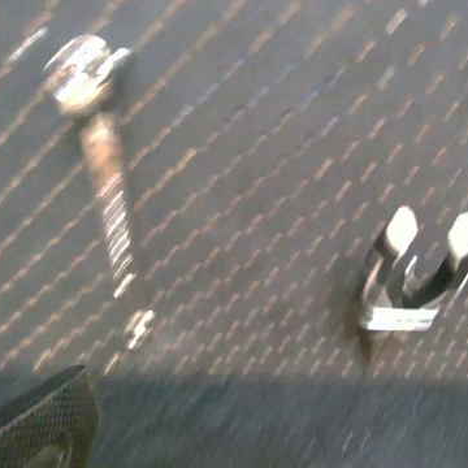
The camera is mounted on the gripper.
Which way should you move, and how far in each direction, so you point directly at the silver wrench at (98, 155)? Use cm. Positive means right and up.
[-11.7, +1.0]
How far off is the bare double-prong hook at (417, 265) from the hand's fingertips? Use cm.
20.0
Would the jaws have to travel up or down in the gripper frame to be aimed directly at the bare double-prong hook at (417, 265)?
down
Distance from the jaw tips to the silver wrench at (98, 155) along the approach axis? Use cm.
15.1
